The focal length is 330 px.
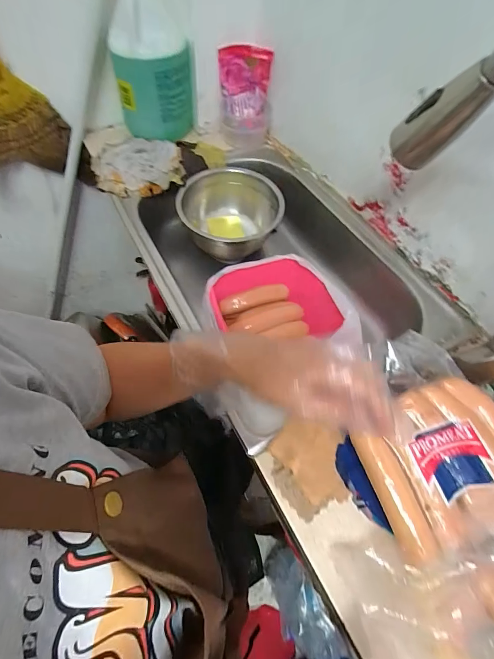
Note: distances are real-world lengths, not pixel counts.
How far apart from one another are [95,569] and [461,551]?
321mm

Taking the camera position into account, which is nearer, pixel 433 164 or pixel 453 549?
pixel 453 549

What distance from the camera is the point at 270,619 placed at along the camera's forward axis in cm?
96.7

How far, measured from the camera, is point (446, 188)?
0.469 meters

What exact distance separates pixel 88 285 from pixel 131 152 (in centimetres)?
56.5

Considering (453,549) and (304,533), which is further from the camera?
(304,533)

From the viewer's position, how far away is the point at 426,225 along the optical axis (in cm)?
52.3

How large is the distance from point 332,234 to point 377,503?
53.7 centimetres

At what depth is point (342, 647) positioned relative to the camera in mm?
672

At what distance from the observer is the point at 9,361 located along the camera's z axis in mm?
196

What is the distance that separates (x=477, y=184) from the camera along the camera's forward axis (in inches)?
17.08

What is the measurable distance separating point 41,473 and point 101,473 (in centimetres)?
4.9

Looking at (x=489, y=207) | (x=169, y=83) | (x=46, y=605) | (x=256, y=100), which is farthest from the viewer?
(x=256, y=100)

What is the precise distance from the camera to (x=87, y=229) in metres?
0.963

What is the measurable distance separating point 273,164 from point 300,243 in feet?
0.593

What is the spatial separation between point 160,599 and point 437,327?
1.599ft

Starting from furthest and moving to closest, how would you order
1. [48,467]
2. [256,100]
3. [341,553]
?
1. [256,100]
2. [341,553]
3. [48,467]

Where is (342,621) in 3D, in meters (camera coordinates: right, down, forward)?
(0.093, 0.289, 0.324)

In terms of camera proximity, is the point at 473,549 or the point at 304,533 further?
the point at 304,533

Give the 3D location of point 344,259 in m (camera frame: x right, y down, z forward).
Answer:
(0.215, -0.158, 0.764)

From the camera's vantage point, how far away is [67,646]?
0.537ft

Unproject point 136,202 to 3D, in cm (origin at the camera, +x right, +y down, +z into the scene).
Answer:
(-22.1, -25.0, 64.5)

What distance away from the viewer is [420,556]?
31.9 cm
